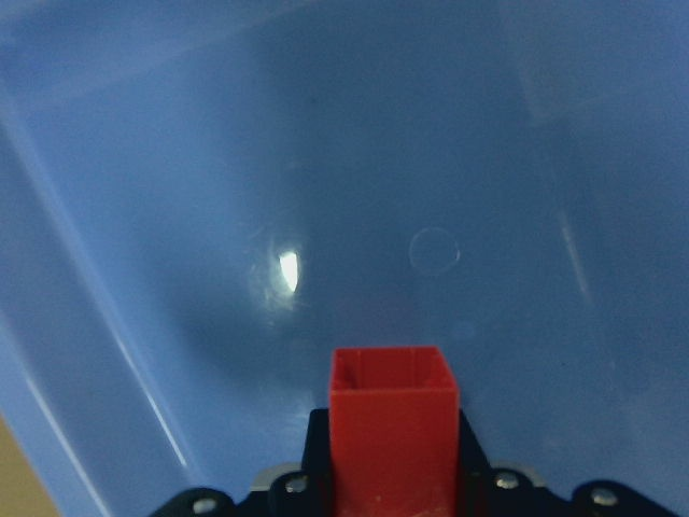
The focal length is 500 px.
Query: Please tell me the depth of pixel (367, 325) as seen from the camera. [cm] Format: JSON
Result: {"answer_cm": 17.1}
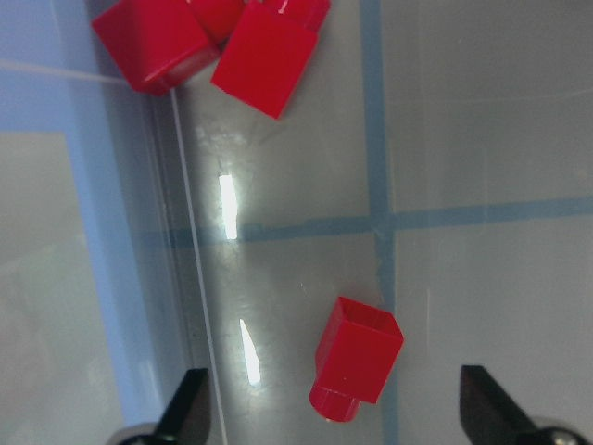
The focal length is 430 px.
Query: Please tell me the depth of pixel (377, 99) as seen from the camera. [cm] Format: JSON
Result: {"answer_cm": 28.4}
